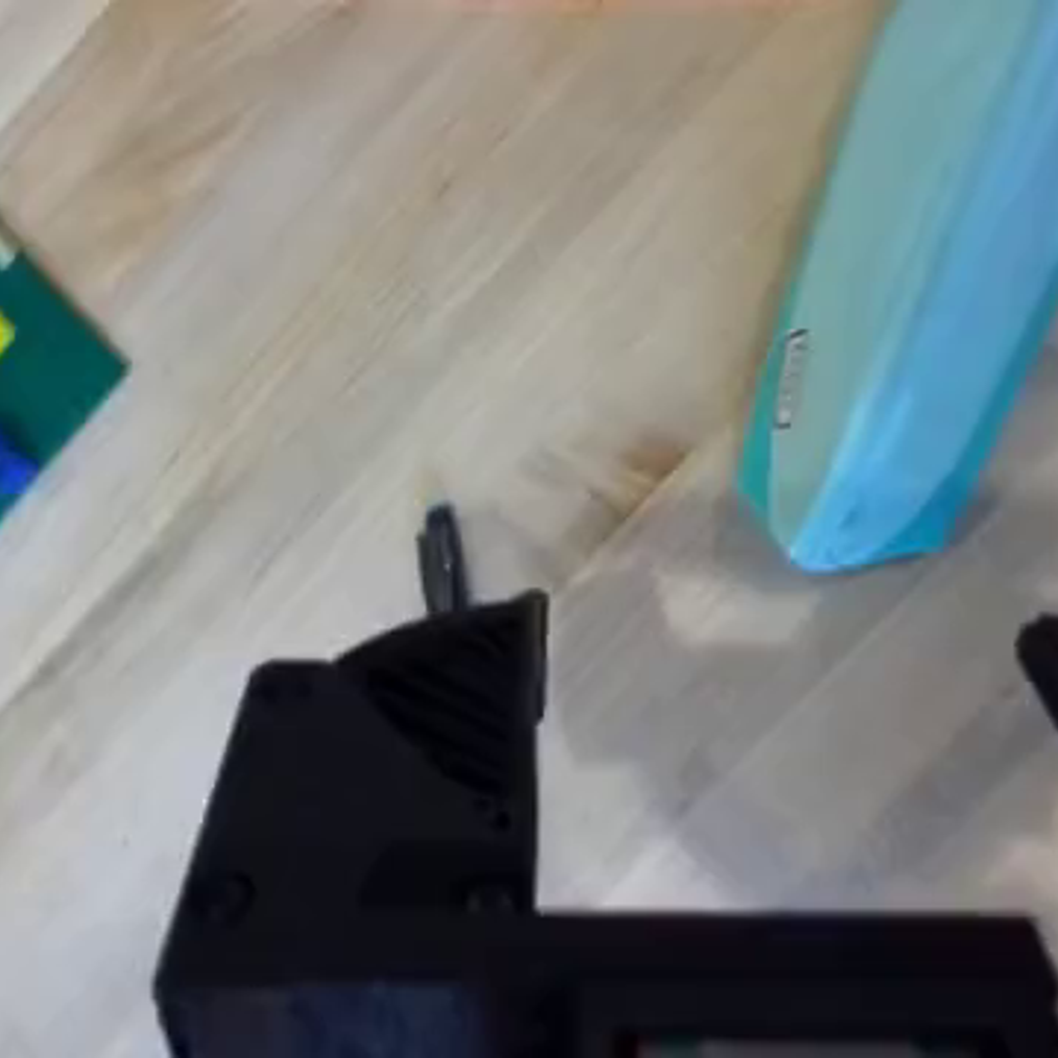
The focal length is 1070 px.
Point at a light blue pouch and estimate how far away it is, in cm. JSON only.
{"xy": [988, 130], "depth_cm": 29.1}
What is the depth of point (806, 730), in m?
0.388
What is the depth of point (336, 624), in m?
0.428
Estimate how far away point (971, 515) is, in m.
0.379
